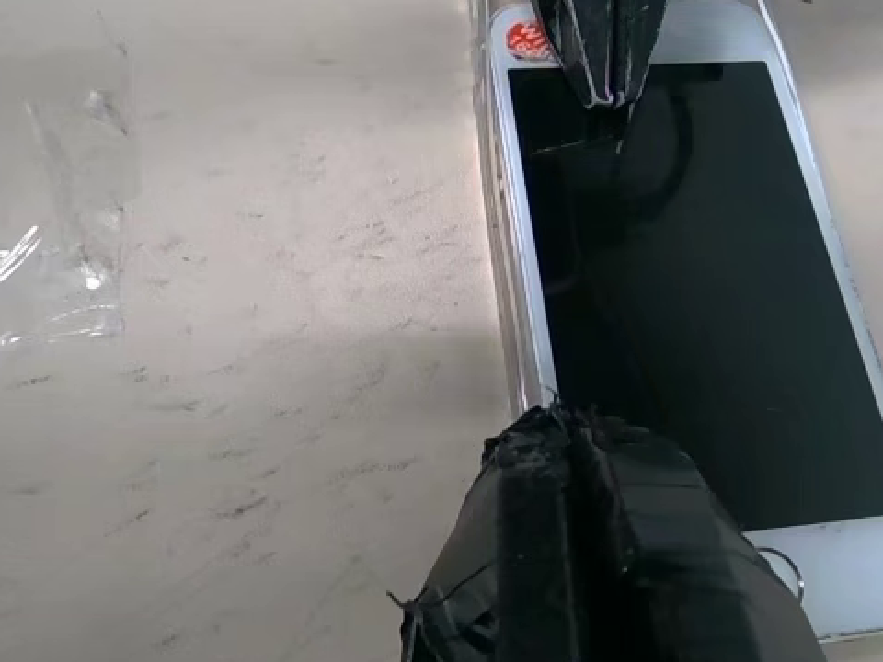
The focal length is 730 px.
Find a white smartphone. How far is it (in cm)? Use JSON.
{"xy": [683, 234], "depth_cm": 12.5}
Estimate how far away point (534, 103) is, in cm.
13.2
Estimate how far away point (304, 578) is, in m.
0.11
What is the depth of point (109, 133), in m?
0.13
